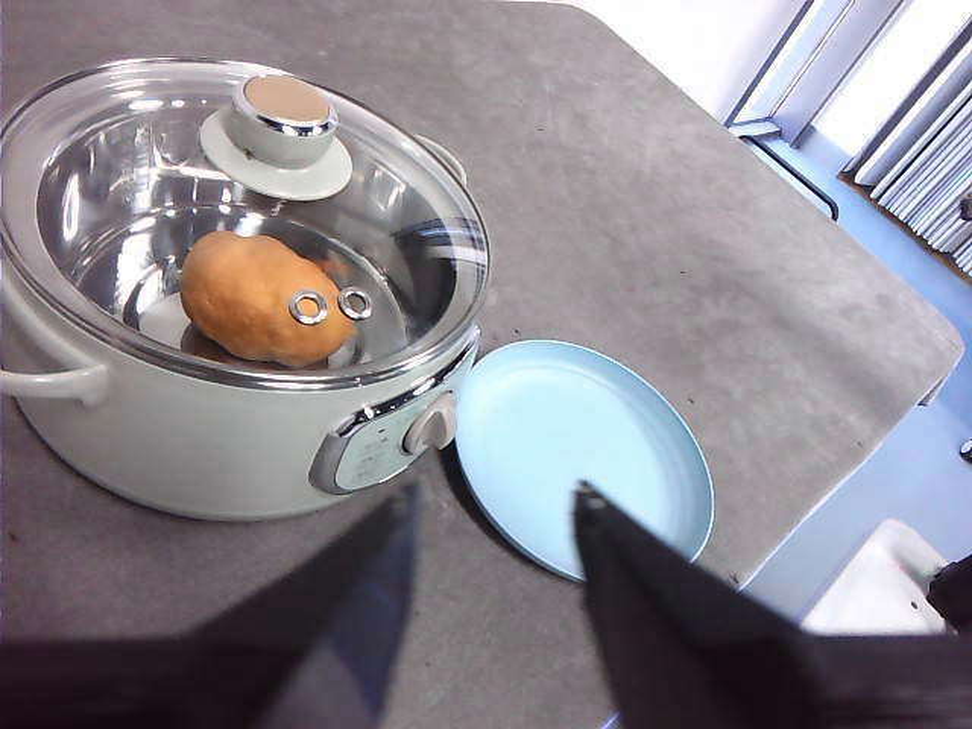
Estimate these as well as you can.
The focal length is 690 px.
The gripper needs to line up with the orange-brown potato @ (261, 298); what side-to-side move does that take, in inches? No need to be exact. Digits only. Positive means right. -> -5
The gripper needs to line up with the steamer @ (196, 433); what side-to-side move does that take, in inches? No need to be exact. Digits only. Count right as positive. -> -5
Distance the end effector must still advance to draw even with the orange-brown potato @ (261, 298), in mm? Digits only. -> 225
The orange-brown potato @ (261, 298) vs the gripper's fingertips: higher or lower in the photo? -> higher
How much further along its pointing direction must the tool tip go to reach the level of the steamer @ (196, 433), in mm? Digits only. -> 159
